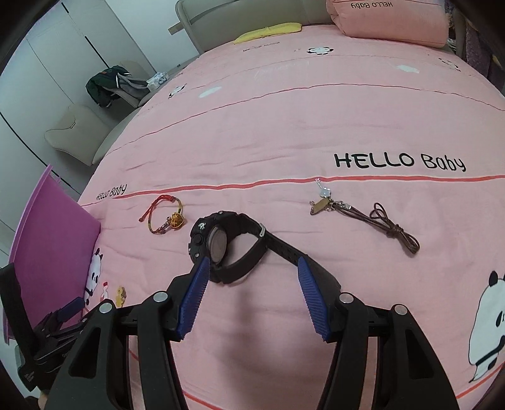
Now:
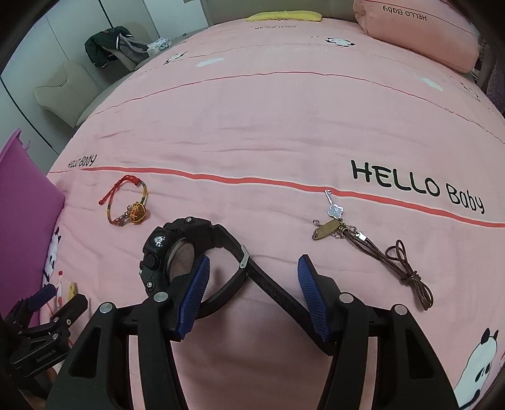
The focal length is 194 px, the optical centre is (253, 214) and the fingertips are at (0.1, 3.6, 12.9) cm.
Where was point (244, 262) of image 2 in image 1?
[262, 232]
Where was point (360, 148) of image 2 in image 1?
[342, 143]
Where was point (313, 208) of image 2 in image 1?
[308, 194]
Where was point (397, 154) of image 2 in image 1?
[374, 141]
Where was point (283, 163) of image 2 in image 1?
[283, 166]
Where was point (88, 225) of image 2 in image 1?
[130, 239]
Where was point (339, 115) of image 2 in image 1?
[322, 121]
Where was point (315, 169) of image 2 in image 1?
[307, 166]
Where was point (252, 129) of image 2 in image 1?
[256, 145]
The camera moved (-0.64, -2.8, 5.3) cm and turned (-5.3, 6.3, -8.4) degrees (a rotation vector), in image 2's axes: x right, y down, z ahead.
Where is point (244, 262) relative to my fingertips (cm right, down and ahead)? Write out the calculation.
In image 1: (262, 232)
Lens distortion: small
Corrected for the turn = (262, 232) rotated by (5.3, -6.3, 8.4) degrees = (239, 214)
Parallax in y = 214 - 262 = -48 px
Pixels from centre = 214 - 214 = 0 px
Depth = (focal length × move down - pixels from centre × move ahead) / parallax = (194 × (-2.8) - 0 × 5.3) / (-48) = (-543.2 - 0) / (-48) = -543.2 / (-48) = 11.3 cm
Right of the camera = (x - centre x) × depth / focal length = (244 - 253) × 11.3 / 194 = -0.5 cm
Down from the camera = (y - centre y) × depth / focal length = (262 - 214) × 11.3 / 194 = 2.8 cm
From the fingertips = (right, down, depth) - fingertips = (-0.5, 2.8, 11.3) - (0.1, 3.6, 12.9) = (-0.6, -0.8, -1.6) cm
Between the fingers? maybe
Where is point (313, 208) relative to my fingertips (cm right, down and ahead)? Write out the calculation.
In image 1: (308, 194)
Lens distortion: small
Corrected for the turn = (308, 194) rotated by (5.3, -6.3, 8.4) degrees = (290, 183)
Parallax in y = 183 - 208 = -25 px
Pixels from centre = 183 - 214 = -31 px
Depth = (focal length × move down - pixels from centre × move ahead) / parallax = (194 × (-2.8) - (-31) × 5.3) / (-25) = (-543.2 - (-164.3)) / (-25) = -378.9 / (-25) = 15.2 cm
Right of the camera = (x - centre x) × depth / focal length = (313 - 253) × 15.2 / 194 = 4.7 cm
Down from the camera = (y - centre y) × depth / focal length = (208 - 214) × 15.2 / 194 = -0.5 cm
From the fingertips = (right, down, depth) - fingertips = (4.7, -0.5, 15.2) - (0.1, 3.6, 12.9) = (4.6, -4.1, 2.3) cm
Between the fingers? no
